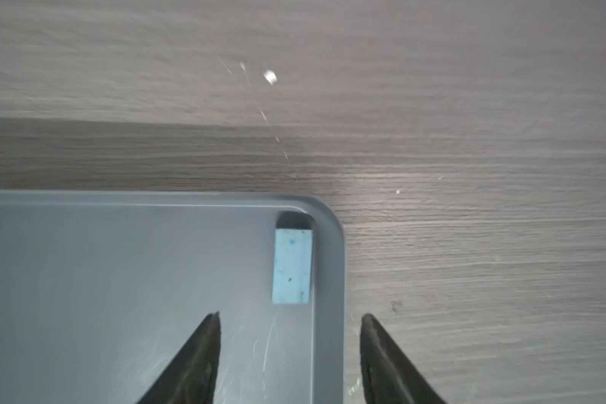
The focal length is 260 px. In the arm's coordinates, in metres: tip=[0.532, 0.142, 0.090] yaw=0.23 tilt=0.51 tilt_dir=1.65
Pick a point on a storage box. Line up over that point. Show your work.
Storage box: pixel (329, 266)
Spot straight below the gripper: (290, 271)
Offset right in the image ≈ 0.027 m
Offset up in the image ≈ 0.000 m
Image right, in the arm's axes = (cos(yaw), sin(yaw)) = (cos(0.23), sin(0.23)) = (0.974, 0.228)
Image up, in the arm's axes = (-sin(yaw), cos(yaw)) = (-0.228, 0.974)
Move = offset right × image right + offset up × image up = 0.027 × (0.974, 0.228) + 0.000 × (-0.228, 0.974) = (0.026, 0.006) m
Goal = tip + move = (0.532, 0.142) + (0.026, 0.006) = (0.558, 0.148) m
Distance to move = √(0.026² + 0.006²) = 0.027 m
Already lined up (within 0.02 m)? 0.027 ≥ 0.02, so no
